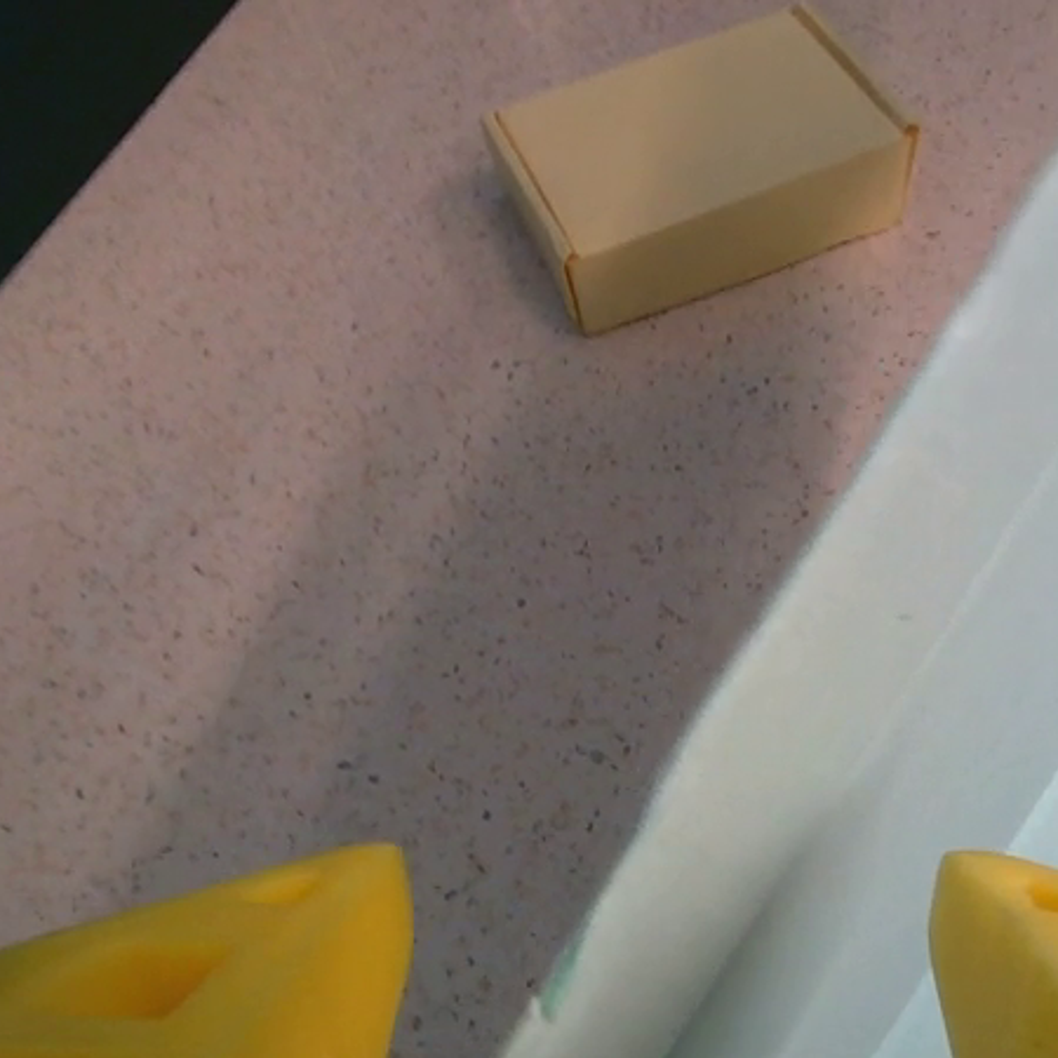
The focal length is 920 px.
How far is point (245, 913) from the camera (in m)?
0.075
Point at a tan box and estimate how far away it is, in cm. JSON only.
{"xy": [692, 170], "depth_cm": 36.1}
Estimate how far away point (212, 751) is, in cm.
30.8
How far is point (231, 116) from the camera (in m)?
0.474
